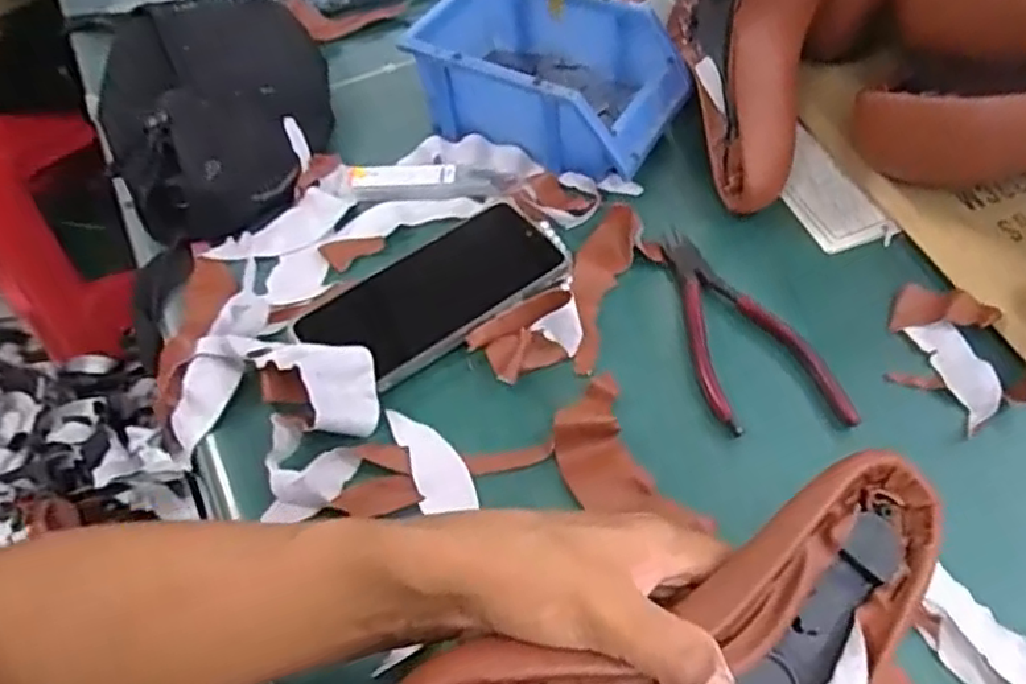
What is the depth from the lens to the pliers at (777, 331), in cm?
48.9
